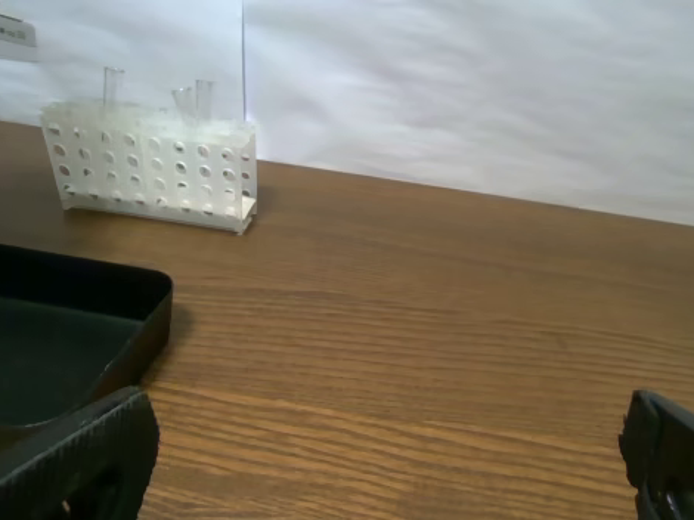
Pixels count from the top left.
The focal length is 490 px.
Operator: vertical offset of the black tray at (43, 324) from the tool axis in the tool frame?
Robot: down 11.7 cm
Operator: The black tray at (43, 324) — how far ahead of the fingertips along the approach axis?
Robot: 19.9 cm
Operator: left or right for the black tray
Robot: left
